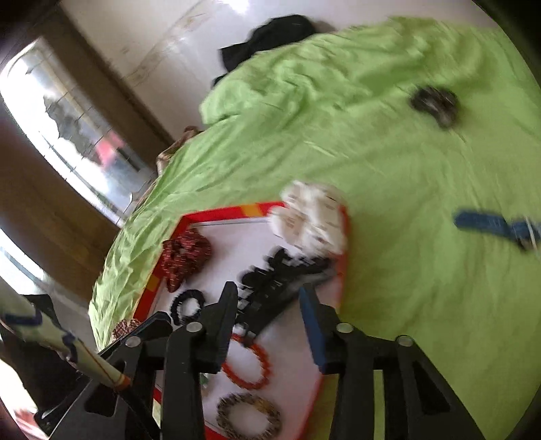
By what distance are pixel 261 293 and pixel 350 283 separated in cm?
8.1

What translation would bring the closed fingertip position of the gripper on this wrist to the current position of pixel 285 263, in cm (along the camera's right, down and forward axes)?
(1.5, -1.0, 5.6)

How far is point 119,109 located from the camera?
746 mm

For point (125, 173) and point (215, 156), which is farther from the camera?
point (125, 173)

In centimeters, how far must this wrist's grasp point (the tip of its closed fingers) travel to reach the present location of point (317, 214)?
7.6

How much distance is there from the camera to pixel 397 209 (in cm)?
19.1

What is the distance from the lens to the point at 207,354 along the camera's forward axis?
0.06m

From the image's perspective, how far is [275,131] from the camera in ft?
1.39

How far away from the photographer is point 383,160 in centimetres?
23.8

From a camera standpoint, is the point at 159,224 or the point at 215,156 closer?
the point at 159,224

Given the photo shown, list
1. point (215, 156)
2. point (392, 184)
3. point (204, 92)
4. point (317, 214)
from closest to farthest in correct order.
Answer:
1. point (317, 214)
2. point (392, 184)
3. point (215, 156)
4. point (204, 92)

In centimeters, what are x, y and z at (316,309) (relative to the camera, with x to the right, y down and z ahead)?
(2.3, 3.5, 9.0)

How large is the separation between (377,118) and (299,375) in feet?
1.27

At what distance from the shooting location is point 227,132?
0.46 metres

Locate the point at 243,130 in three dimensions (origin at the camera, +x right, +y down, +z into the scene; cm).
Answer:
(-5.4, -23.9, 43.7)

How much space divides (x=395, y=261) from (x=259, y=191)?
0.740 ft

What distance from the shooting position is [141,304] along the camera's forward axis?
255 mm

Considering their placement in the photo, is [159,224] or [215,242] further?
[159,224]

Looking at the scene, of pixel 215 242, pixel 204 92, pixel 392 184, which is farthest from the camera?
pixel 204 92

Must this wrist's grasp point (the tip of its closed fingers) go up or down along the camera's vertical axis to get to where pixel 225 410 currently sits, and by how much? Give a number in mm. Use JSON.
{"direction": "down", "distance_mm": 124}

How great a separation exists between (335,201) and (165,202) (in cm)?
44.6

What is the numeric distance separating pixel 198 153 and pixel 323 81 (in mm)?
368

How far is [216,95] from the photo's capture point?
525 millimetres

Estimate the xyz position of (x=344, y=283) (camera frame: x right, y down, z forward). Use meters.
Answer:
(0.070, 0.045, 0.176)

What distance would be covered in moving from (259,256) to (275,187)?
12.4 centimetres

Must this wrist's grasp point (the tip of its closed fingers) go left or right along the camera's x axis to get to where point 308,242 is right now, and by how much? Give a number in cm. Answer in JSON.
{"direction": "right", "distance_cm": 3.5}

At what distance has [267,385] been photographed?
0.14 m
